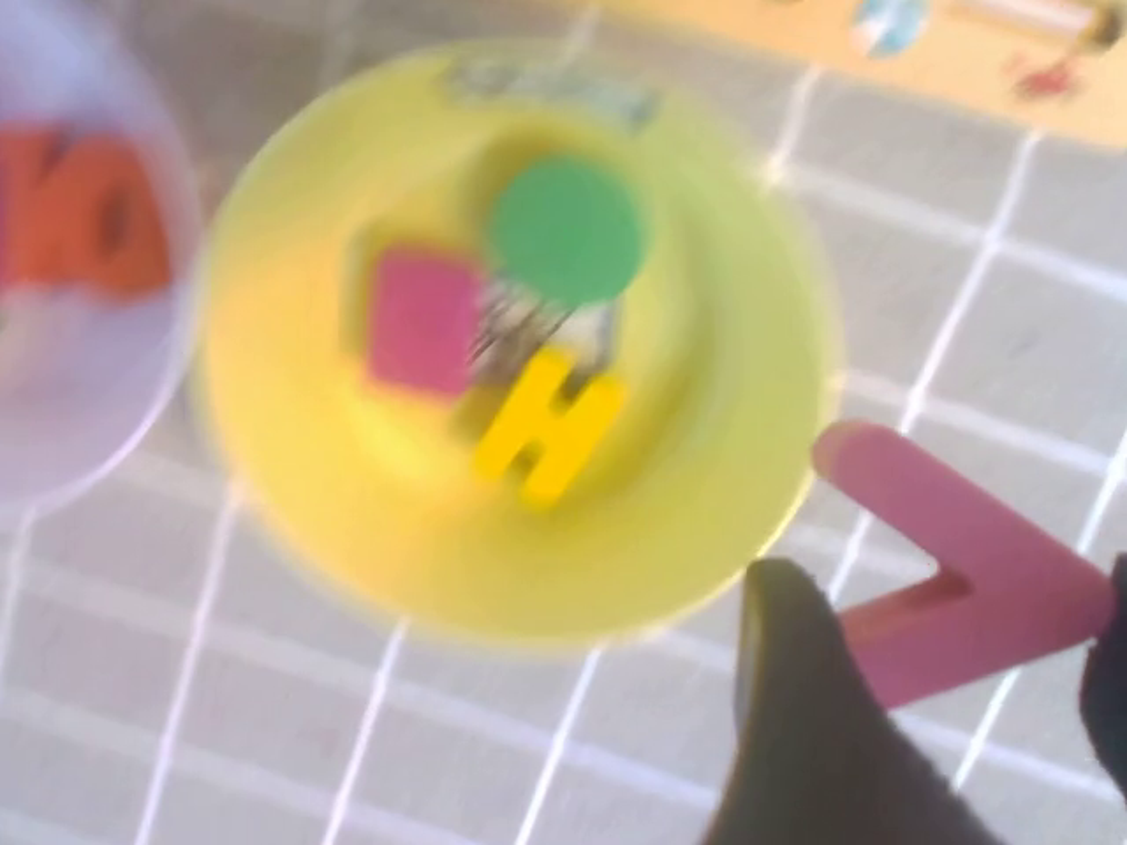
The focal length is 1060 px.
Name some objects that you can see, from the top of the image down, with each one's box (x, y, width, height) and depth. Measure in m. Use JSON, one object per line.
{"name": "orange printed board", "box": [602, 0, 525, 148], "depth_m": 0.220}
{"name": "white translucent bowl", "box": [0, 0, 201, 525], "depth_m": 0.252}
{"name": "yellow bowl", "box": [197, 44, 639, 600], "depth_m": 0.236}
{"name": "orange letter", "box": [0, 129, 171, 170], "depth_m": 0.234}
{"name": "green circle", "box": [488, 155, 155, 153], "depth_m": 0.227}
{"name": "magenta square block", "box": [368, 245, 114, 151], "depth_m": 0.235}
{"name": "yellow letter H", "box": [475, 347, 150, 160], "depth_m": 0.238}

